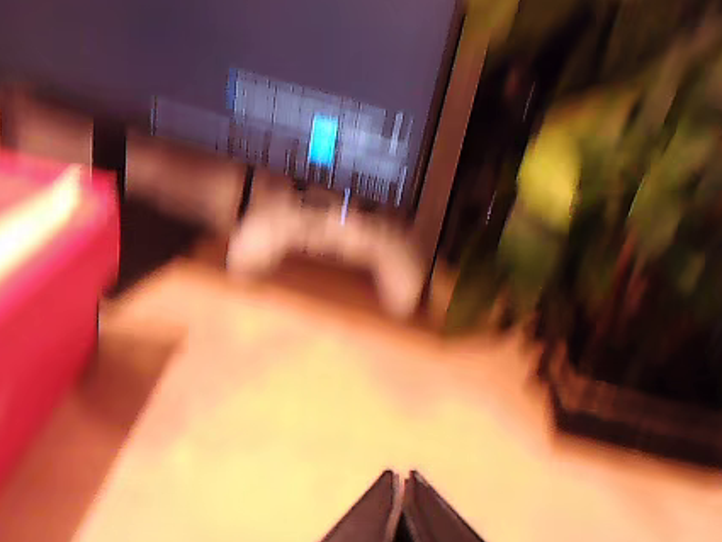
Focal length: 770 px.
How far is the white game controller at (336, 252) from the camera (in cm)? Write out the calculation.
Actual size ≈ 14.9 cm
Opposite edges: (238, 227), (426, 276)
Size in the image = sqrt((426 - 238)^2 + (276 - 227)^2) = 194 px
Distance = focal length * actual size / size in the image = 770 * 14.9 / 194 = 59.1 cm
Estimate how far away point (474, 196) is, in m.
0.556
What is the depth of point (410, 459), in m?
0.438
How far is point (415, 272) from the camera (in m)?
0.594
